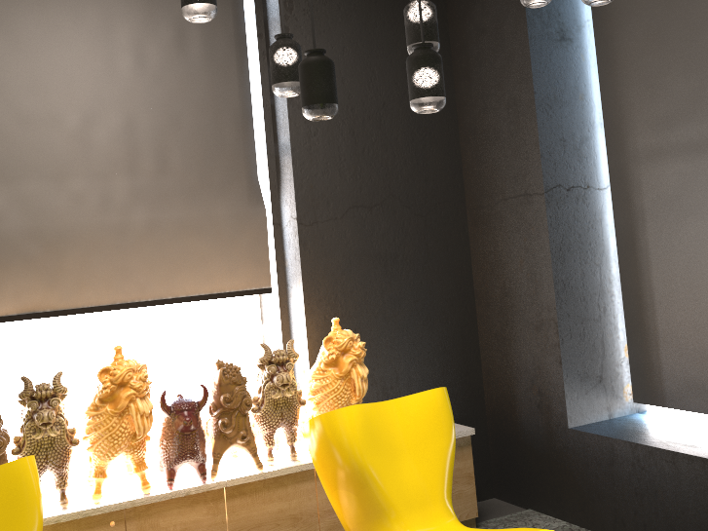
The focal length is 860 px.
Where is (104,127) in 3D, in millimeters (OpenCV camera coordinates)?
(-1277, -706, 4315)

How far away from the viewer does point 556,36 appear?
4.59 meters

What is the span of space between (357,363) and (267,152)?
1324 mm

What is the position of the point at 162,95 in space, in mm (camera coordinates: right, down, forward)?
(-1015, -895, 4459)

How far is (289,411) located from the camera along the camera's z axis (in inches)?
162

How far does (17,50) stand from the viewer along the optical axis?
410 cm

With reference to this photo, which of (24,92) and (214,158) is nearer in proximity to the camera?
(24,92)

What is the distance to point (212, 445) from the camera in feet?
13.0

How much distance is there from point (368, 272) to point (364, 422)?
1.41 meters

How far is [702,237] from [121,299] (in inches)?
113

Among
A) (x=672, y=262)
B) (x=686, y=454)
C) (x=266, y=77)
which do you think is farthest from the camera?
(x=266, y=77)

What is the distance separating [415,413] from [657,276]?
162 cm

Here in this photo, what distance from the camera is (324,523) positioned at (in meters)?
4.20

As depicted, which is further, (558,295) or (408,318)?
(408,318)

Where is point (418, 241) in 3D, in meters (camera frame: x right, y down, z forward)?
(0.37, -0.14, 4.95)

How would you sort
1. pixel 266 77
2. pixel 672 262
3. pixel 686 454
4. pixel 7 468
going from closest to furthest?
pixel 7 468 → pixel 686 454 → pixel 672 262 → pixel 266 77

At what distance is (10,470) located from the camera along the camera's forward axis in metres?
2.96

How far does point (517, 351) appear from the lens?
4.84 metres

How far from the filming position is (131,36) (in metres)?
4.38

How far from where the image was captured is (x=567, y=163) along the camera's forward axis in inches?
181

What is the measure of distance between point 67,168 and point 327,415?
73.2 inches

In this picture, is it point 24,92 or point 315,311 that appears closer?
point 24,92

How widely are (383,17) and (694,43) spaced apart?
5.50 feet
